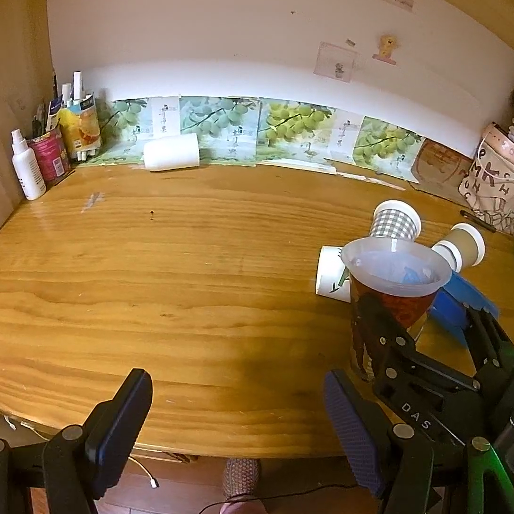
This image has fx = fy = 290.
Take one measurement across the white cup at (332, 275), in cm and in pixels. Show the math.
Real size: about 5.5 cm
Edge pixels: (332, 246), (332, 299)
Apparent size = 299 - 246 = 53 px
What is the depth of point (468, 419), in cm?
11.0
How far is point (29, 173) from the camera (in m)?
0.365
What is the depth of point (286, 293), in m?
0.314
